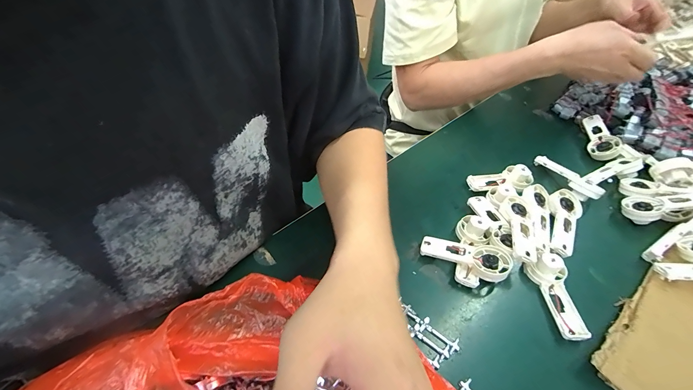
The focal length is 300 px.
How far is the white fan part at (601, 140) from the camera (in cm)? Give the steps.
Edge pixels: (598, 115), (598, 160)
Physical span ≈ 7.3 cm
Apparent span = 160 - 115 = 45 px
Depth = focal length · physical span / apparent span = 300 · 7.3 / 45 = 48.7 cm
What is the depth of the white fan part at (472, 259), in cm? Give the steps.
Edge pixels: (423, 237), (510, 272)
Physical span ≈ 10.4 cm
Apparent span = √((510 - 423)² + (272 - 237)²) = 94 px
Depth = focal length · physical span / apparent span = 300 · 10.4 / 94 = 33.2 cm
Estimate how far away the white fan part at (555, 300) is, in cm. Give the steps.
Edge pixels: (538, 254), (588, 339)
Physical span ≈ 10.2 cm
Apparent span = √((588 - 538)² + (339 - 254)²) = 99 px
Depth = focal length · physical span / apparent span = 300 · 10.2 / 99 = 30.9 cm
